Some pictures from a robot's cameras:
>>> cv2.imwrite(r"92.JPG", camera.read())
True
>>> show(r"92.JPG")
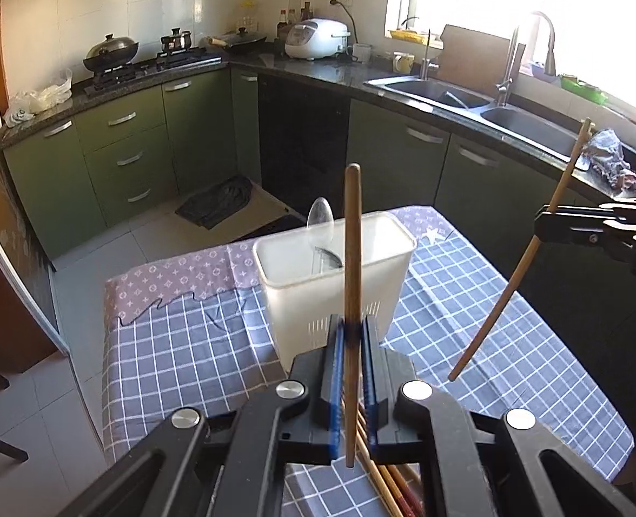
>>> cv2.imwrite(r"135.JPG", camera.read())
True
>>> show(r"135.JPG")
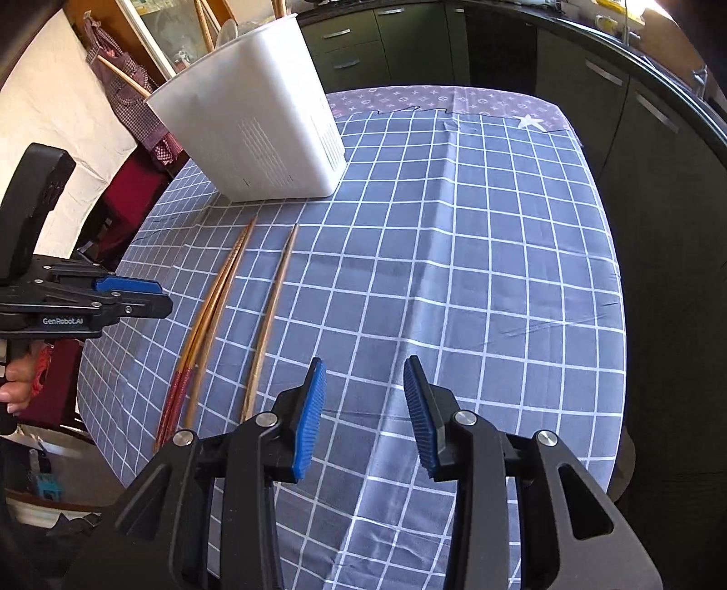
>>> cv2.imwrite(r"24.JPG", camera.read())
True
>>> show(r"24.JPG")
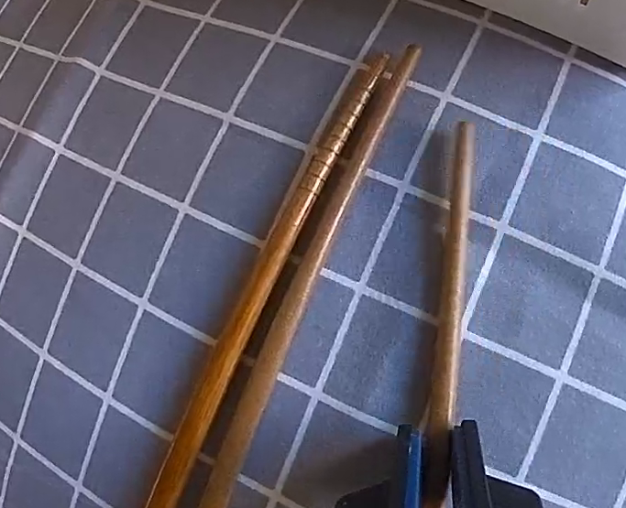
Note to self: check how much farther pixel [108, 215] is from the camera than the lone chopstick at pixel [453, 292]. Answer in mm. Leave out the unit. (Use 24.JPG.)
26
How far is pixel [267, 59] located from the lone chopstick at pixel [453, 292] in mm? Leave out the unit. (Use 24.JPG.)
84
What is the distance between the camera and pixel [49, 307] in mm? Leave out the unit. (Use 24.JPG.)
153
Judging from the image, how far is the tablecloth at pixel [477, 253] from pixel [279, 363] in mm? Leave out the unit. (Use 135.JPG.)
152
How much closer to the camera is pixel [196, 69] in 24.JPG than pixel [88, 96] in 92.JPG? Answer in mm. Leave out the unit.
1029
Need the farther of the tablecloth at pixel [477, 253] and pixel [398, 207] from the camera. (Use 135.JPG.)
pixel [398, 207]
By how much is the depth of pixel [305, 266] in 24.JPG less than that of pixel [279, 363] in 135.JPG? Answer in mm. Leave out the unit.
41
